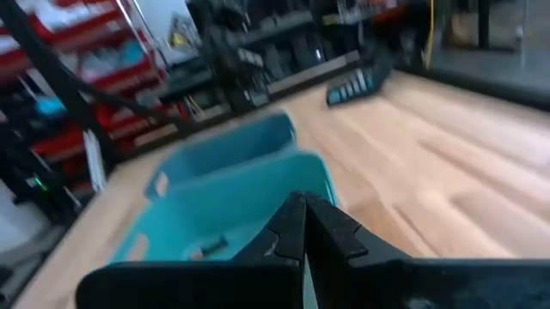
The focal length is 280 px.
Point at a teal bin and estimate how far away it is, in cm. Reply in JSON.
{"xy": [260, 137], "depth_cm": 44.2}
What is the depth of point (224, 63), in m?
0.516
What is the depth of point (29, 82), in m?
2.172
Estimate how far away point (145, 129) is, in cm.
223.6
